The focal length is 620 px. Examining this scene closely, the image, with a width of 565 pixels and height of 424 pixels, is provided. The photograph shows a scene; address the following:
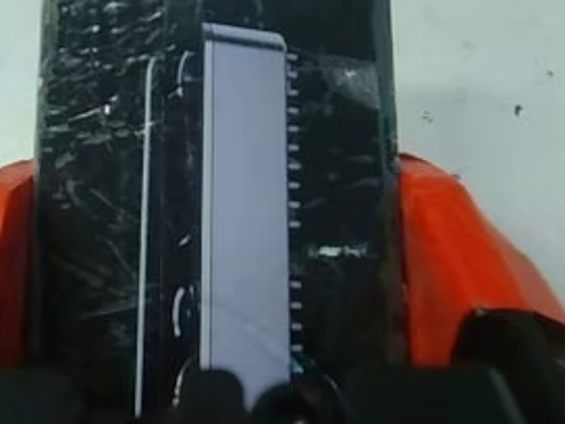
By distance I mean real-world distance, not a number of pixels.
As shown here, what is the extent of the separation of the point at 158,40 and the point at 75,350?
5.3 centimetres

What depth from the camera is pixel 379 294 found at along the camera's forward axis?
0.316ft

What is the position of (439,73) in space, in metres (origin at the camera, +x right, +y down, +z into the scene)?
(0.033, -0.030, 0.141)

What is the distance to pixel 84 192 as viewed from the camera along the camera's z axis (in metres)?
0.098

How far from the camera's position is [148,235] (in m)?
0.096

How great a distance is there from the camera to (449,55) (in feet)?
0.469

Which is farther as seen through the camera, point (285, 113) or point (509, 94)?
point (509, 94)

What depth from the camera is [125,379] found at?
9.0 centimetres

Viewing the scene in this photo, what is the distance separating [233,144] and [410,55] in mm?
61

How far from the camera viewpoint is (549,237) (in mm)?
122

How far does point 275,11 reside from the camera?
0.107 meters

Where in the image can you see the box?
[217, 156]

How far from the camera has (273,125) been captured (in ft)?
0.334

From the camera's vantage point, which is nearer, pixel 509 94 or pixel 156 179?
pixel 156 179

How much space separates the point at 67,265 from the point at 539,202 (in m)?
0.088

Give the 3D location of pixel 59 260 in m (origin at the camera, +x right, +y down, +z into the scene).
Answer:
(-0.035, 0.008, 0.096)
